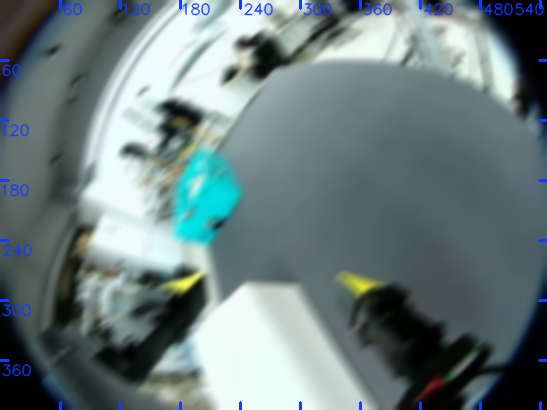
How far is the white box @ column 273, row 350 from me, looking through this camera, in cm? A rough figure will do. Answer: 19
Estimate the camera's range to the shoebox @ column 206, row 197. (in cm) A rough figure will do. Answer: 60
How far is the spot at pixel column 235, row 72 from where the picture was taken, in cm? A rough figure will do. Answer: 220
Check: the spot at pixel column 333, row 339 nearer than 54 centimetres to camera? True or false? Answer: True.
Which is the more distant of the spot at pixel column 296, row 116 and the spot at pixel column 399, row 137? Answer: spot at pixel column 296, row 116
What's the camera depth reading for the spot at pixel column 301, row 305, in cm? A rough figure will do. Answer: 31
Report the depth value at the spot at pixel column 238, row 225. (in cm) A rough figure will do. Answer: 62
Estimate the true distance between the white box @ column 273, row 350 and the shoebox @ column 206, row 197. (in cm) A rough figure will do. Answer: 53
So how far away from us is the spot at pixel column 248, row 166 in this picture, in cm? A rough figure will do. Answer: 70
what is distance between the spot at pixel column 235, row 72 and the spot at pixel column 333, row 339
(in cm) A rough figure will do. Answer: 317
